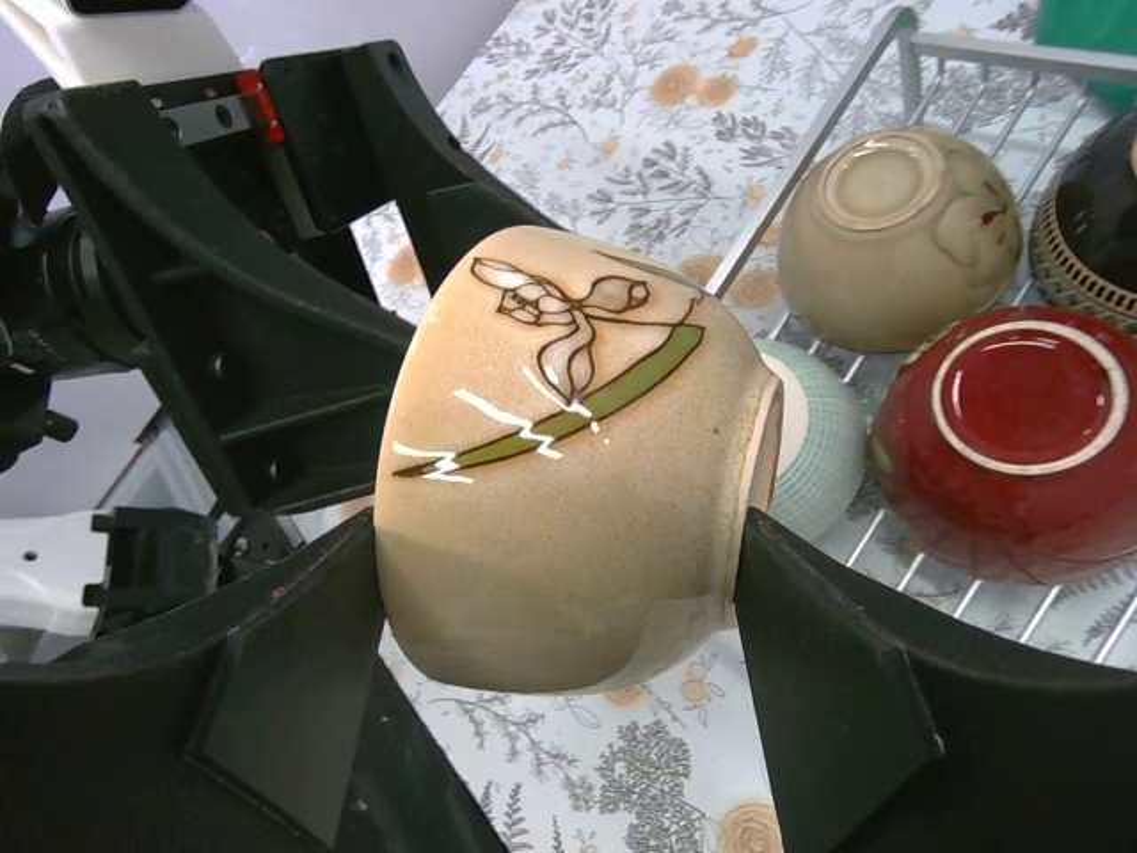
(1) With the gripper opened to 4 centimetres, will the beige bowl @ 581,434 fit between the fingers? True or false?
Solution: false
(2) distance the red bowl @ 1004,427 and the beige bowl @ 581,434
Give it in centimeters.
Solution: 19.4 centimetres
(3) Which is nearer to us in this shot, the beige bowl @ 581,434 or the red bowl @ 1004,427?
Solution: the beige bowl
